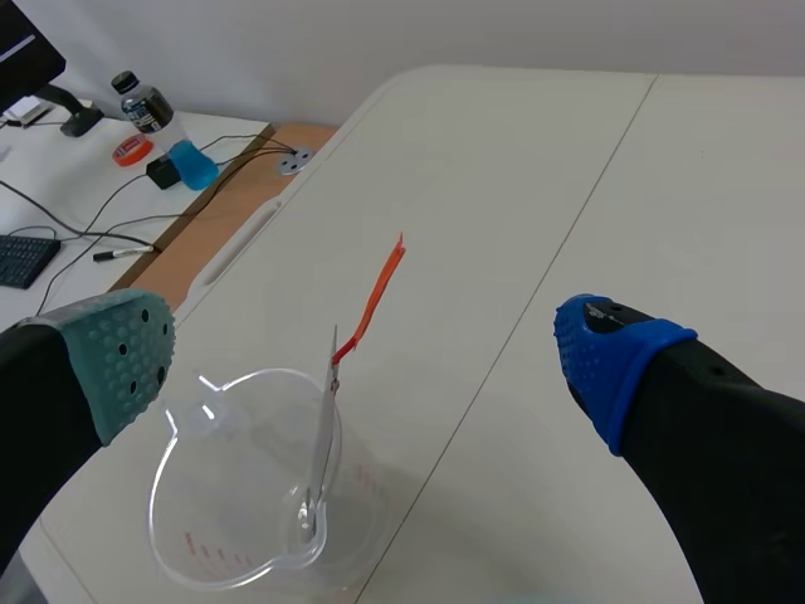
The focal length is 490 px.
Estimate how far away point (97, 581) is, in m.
0.295
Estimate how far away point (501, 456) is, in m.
0.267
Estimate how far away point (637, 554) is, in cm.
22.2
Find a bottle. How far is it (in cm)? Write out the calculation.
Location: (144, 103)
Endpoints: (153, 139), (177, 117)
Size in pixels = sqrt((177 - 153)^2 + (139 - 117)^2) = 33 px
Actual size: about 5.9 cm
Distance from the camera = focal length * actual size / size in pixels = 490 * 5.9 / 33 = 87.6 cm
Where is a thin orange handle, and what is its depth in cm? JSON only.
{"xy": [398, 252], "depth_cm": 37.3}
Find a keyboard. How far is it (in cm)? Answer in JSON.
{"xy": [27, 257], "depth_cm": 98.3}
